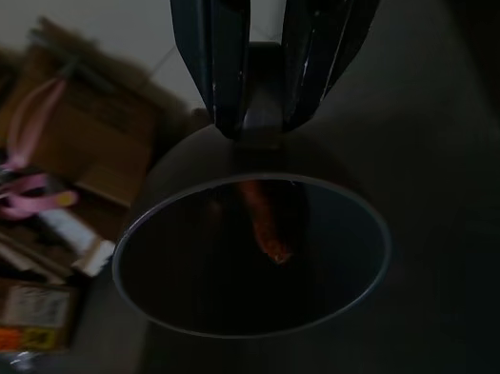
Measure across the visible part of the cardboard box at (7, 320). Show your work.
Physical span ≈ 16.6 cm
Edges: (6, 351), (10, 279)
Apparent span = √((10 - 6)² + (351 - 279)²) = 72 px
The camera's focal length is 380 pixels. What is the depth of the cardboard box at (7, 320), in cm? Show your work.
Distance = focal length · physical span / apparent span = 380 · 16.6 / 72 = 87.6 cm
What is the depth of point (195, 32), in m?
0.07
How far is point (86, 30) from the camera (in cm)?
89.9
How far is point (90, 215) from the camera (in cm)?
85.7
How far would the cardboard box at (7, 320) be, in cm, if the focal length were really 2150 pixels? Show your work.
Distance = focal length · physical span / apparent span = 2150 · 16.6 / 72 = 495.7 cm
